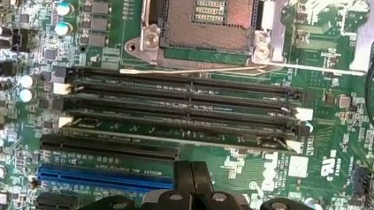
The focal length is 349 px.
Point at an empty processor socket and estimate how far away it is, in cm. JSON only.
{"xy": [203, 8], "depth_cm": 22.0}
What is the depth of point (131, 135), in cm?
22.5
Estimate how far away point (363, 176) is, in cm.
22.3
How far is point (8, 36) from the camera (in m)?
0.227
